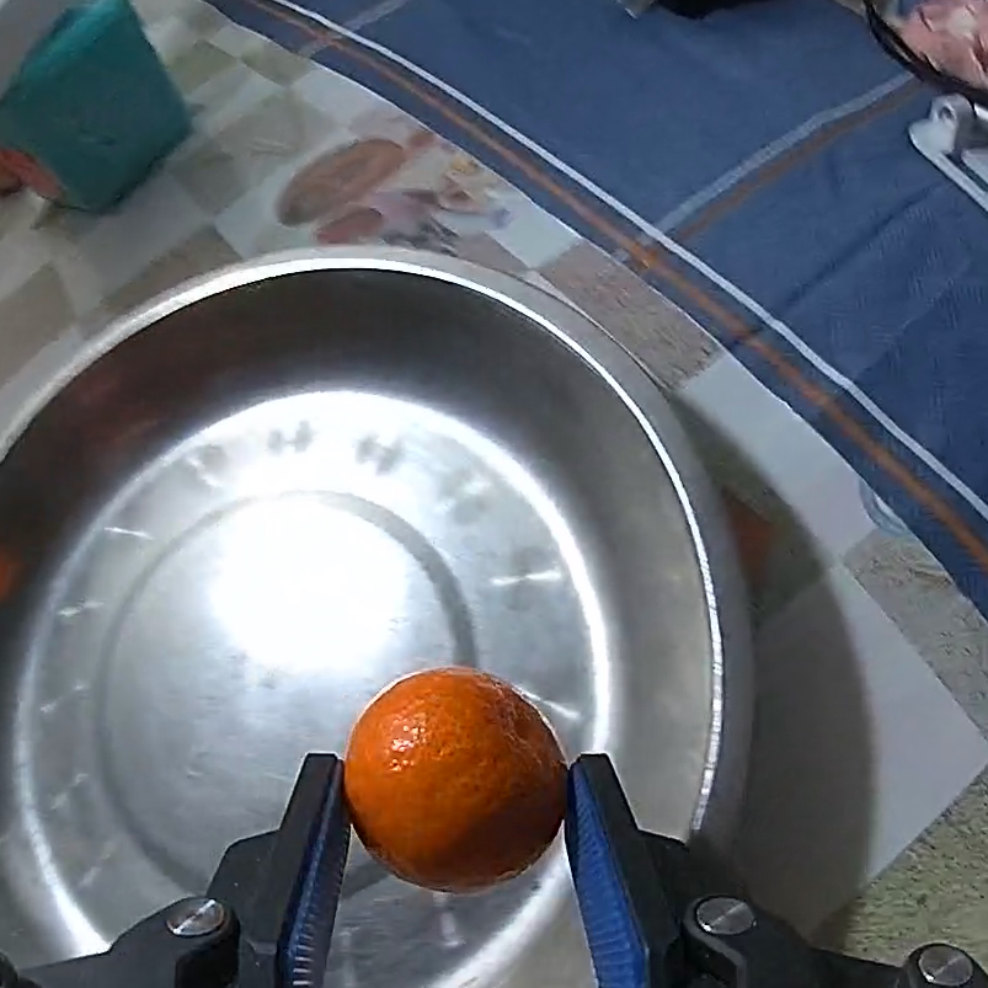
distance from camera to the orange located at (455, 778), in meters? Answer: about 0.106 meters
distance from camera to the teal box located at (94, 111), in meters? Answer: about 0.247 meters
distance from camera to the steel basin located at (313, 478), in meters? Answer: about 0.206 meters
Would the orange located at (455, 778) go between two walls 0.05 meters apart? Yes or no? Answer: yes
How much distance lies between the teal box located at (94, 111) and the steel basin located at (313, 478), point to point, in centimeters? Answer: about 20.8 centimeters
